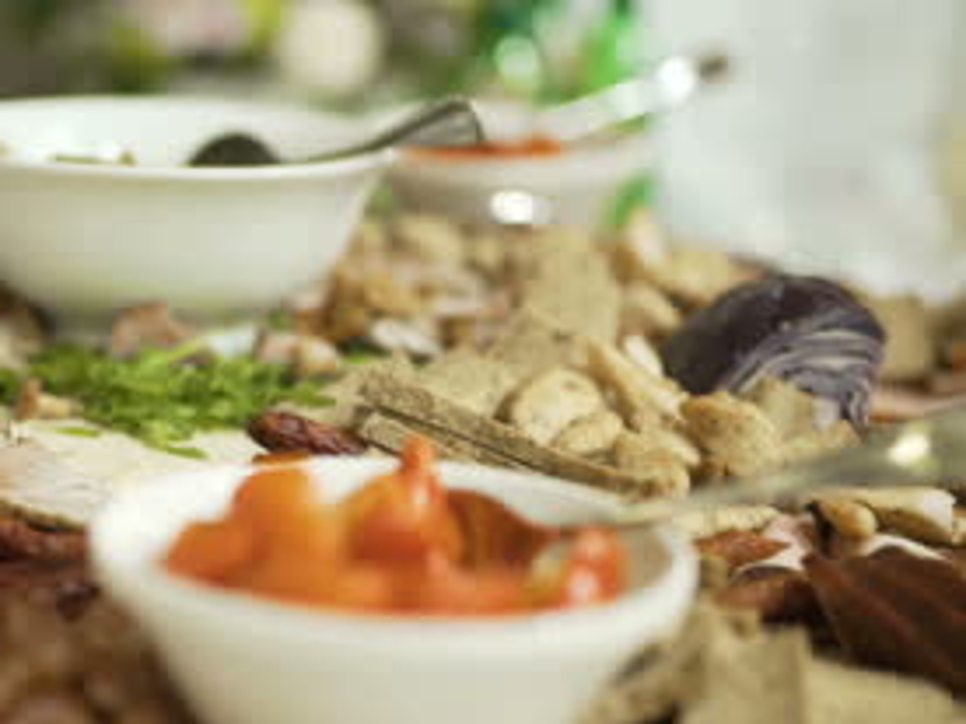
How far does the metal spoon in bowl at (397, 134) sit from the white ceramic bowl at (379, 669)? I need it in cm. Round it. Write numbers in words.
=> thirty-four centimetres
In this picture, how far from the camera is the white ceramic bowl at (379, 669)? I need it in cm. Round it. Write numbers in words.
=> fifty-six centimetres
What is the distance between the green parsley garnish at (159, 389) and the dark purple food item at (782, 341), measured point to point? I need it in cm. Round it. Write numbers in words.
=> twenty centimetres
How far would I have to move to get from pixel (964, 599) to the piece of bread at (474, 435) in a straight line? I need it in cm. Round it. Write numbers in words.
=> fifteen centimetres
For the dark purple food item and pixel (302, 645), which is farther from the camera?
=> the dark purple food item
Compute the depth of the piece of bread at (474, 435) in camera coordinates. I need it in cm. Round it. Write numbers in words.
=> seventy-four centimetres
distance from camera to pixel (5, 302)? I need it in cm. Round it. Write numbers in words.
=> ninety-one centimetres
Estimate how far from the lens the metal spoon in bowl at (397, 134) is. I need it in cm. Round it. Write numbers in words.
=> eighty-six centimetres
